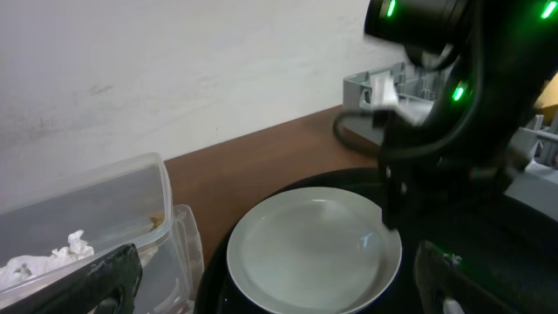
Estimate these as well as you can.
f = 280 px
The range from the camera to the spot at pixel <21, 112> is 47.1 cm.
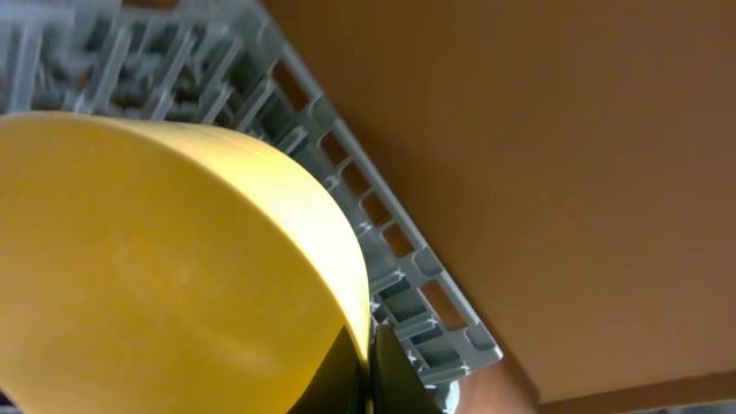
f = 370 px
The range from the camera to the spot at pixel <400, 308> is 40.7 cm.
